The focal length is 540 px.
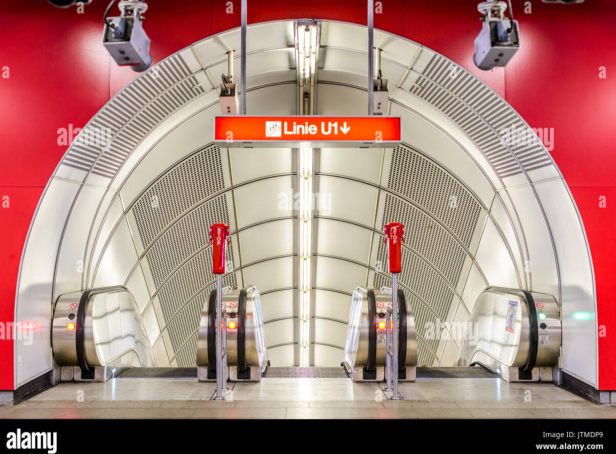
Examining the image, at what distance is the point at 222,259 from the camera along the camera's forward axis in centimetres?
635

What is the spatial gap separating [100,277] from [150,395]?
3.11 metres

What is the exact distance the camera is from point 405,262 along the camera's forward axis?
528 inches

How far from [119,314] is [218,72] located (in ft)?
12.7

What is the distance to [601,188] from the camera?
6140 millimetres

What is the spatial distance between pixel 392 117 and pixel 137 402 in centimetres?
399

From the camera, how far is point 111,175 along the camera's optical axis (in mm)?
7419

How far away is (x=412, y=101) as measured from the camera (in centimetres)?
857

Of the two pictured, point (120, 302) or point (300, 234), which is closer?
point (120, 302)

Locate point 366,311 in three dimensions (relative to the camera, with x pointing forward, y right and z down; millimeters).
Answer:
(7262, 783, 1132)

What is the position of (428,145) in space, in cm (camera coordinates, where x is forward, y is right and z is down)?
(986, 219, -148)

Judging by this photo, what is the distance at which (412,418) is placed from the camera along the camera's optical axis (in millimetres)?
5106

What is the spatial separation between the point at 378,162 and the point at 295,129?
5.50 meters

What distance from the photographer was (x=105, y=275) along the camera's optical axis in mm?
8928

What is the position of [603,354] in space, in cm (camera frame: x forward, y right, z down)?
(593, 322, 138)

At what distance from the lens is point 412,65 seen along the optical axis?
22.9 feet

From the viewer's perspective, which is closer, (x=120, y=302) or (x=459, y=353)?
(x=120, y=302)

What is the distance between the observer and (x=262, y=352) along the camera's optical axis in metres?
8.48

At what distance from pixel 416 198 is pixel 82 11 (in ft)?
23.7

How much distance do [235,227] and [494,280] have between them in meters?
5.98
